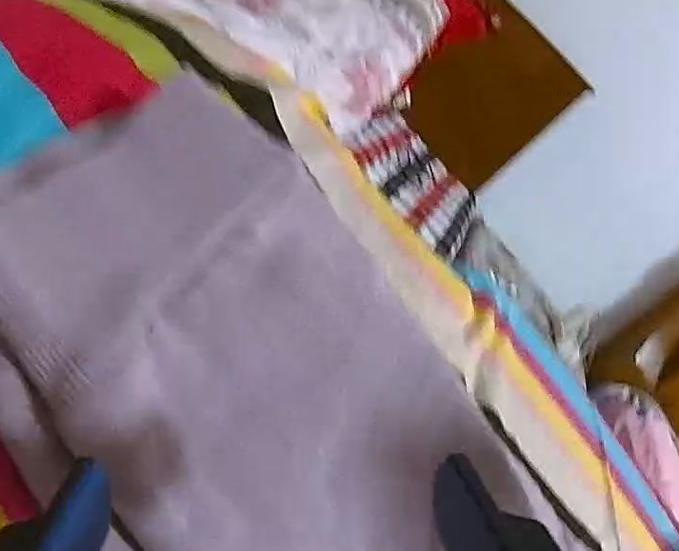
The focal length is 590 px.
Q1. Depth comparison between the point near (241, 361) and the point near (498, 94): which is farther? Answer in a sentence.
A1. I think the point near (498, 94).

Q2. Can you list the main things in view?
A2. Garment, striped cover, patterned fabrics, brown panel, pale wall, gripper fingers

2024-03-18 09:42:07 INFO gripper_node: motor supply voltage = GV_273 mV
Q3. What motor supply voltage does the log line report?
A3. The log line reports a motor supply voltage of GV_273 mV.

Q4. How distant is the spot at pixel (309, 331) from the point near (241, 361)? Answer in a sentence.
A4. I get 30 mm.

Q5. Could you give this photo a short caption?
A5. Mauve garment on a striped bedspread

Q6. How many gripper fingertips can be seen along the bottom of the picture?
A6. Two gripper fingertips can be seen.

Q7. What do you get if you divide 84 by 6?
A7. Dividing 84 by 6 gives 14.

